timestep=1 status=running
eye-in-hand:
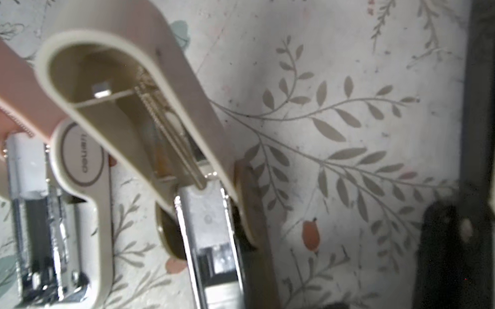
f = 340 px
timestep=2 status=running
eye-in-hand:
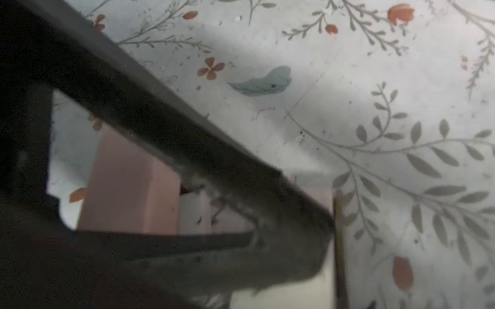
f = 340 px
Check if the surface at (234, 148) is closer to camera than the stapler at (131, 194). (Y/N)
Y
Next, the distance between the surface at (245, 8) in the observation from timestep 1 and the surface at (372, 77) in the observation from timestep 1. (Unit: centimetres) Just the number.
5.4
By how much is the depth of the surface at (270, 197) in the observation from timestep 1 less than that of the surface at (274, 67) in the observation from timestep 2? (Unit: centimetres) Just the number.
2.8
